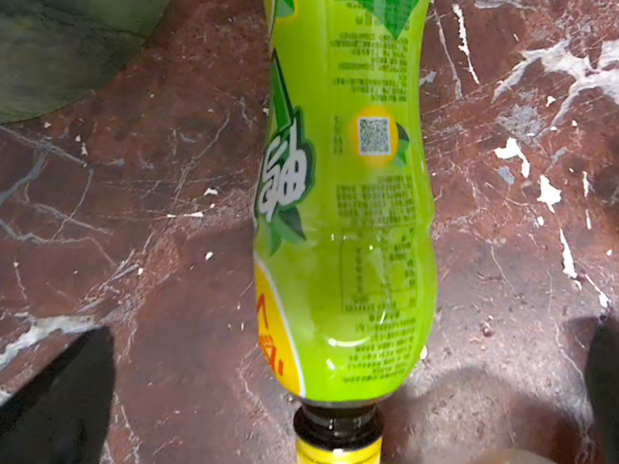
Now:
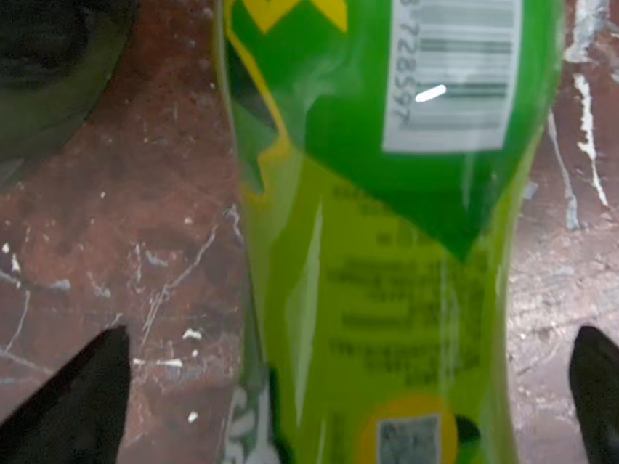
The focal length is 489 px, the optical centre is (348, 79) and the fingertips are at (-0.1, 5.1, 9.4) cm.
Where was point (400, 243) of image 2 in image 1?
[366, 23]
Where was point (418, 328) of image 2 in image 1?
[376, 70]
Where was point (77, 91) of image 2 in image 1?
[147, 15]
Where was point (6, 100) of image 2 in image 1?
out of view
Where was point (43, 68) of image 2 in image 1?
out of view
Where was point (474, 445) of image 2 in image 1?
[406, 143]
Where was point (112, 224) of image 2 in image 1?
[157, 116]
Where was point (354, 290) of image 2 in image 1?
[345, 49]
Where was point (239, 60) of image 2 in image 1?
out of view
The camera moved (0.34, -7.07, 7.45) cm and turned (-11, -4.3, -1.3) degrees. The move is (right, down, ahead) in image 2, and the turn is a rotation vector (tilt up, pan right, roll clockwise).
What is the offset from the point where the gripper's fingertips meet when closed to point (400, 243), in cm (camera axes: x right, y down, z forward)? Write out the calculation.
In image 1: (366, 23)
Lens distortion: small
With the camera's turn undone = (366, 23) rotated by (11, 4.3, 1.3) degrees = (407, -75)
Shift in y = -75 - 243 = -318 px
Pixels from centre = -75 - 79 = -154 px
Depth = (focal length × move down - pixels from centre × move ahead) / shift = (489 × (-7.07) - (-154) × 7.45) / (-318) = (-3457.23 - (-1147.3)) / (-318) = -2309.93 / (-318) = 7.3 cm
Right of the camera = (x - centre x) × depth / focal length = (400 - 348) × 7.3 / 489 = 0.8 cm
Down from the camera = (y - centre y) × depth / focal length = (243 - 79) × 7.3 / 489 = 2.4 cm
From the fingertips = (right, down, depth) - fingertips = (0.8, 2.4, 7.3) - (-0.1, 5.1, 9.4) = (0.9, -2.7, -2.1) cm
Would the fingertips close on that exact spot? no
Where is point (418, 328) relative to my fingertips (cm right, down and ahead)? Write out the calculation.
In image 1: (376, 70)
Lens distortion: small
With the camera's turn undone = (376, 70) rotated by (11, 4.3, 1.3) degrees = (415, -25)
Shift in y = -25 - 328 = -353 px
Pixels from centre = -25 - 79 = -104 px
Depth = (focal length × move down - pixels from centre × move ahead) / shift = (489 × (-7.07) - (-104) × 7.45) / (-353) = (-3457.23 - (-774.8)) / (-353) = -2682.43 / (-353) = 7.6 cm
Right of the camera ≈ 1.1 cm
Down from the camera ≈ 3.6 cm
From the fingertips = (right, down, depth) - fingertips = (1.1, 3.6, 7.6) - (-0.1, 5.1, 9.4) = (1.2, -1.5, -1.8) cm
Would the fingertips close on that exact spot? no
